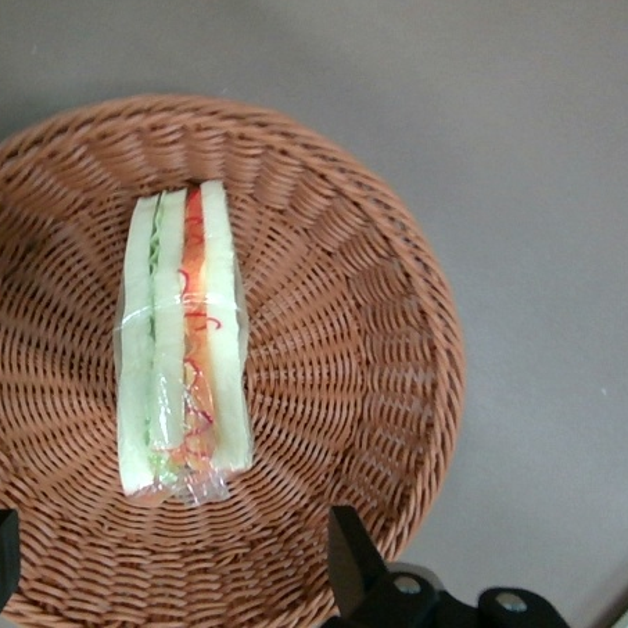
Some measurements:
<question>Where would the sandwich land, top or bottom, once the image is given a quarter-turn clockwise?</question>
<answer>Top.</answer>
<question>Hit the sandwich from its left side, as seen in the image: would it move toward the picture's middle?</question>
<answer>Yes.</answer>
